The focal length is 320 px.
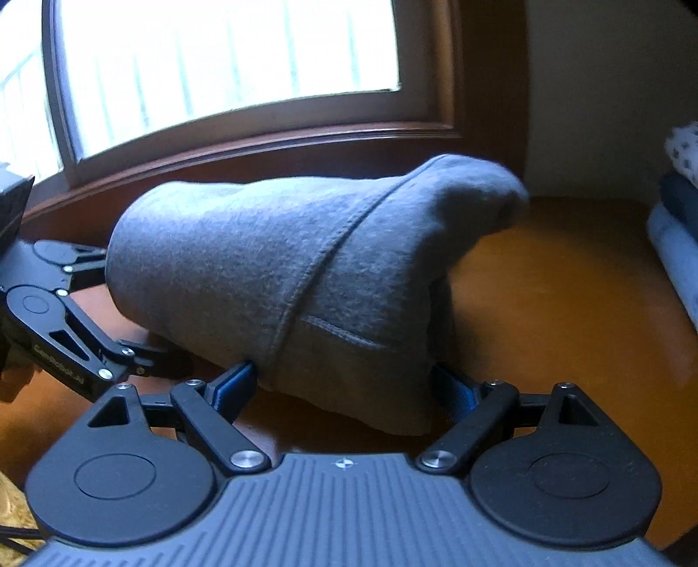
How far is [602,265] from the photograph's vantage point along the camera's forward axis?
247 mm

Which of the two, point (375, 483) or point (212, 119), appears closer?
point (375, 483)

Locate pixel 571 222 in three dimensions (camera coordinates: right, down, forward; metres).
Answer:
(0.267, -0.094, 0.324)

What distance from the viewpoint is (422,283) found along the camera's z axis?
0.101m

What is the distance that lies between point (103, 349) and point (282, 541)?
151 mm

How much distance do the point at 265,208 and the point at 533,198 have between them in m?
0.394

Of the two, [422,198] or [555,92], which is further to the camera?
[555,92]

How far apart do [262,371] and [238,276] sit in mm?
41

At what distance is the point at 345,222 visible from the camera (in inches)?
4.19

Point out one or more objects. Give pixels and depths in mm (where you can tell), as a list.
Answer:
- window (227, 65)
- brown wooden counter (567, 297): 215 mm

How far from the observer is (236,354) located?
137 millimetres

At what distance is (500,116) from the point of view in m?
0.303

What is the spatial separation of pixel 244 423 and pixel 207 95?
1.481 feet

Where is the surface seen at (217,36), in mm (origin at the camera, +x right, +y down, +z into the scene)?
(-198, -380, 322)

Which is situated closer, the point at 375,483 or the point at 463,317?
the point at 375,483

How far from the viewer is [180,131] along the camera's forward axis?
1.192 feet

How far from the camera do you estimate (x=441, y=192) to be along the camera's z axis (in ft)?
0.337

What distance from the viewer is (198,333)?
14.7cm
